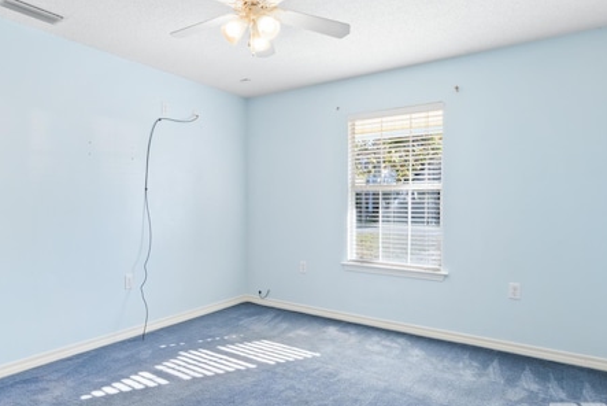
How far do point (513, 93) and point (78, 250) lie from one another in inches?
140

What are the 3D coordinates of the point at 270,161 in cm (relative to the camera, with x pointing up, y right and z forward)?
(47, -39, 475)

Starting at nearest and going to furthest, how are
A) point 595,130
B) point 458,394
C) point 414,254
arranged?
1. point 458,394
2. point 595,130
3. point 414,254

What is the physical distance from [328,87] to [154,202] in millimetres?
2087

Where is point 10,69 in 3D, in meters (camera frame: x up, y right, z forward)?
(0.91, -2.00, 2.66)

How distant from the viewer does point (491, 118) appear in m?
3.59

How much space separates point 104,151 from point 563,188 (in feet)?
11.5

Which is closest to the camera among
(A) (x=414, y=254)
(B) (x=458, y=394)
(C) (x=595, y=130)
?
(B) (x=458, y=394)

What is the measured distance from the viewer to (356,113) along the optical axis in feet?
13.8

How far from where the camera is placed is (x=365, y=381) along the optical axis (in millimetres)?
2852

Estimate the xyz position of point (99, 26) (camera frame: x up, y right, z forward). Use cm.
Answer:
(123, -142, 280)

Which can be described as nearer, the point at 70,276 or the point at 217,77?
the point at 70,276

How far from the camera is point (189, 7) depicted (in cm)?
256

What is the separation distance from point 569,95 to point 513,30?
621mm

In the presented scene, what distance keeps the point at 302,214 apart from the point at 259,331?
1.32m

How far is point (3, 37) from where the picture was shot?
8.58ft

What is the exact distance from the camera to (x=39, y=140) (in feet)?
9.32

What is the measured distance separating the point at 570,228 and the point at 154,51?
3403 millimetres

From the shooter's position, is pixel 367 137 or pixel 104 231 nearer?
pixel 104 231

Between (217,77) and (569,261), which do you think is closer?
(569,261)

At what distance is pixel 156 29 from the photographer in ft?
9.45

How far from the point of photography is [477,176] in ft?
12.0

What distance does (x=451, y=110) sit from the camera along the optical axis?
148 inches
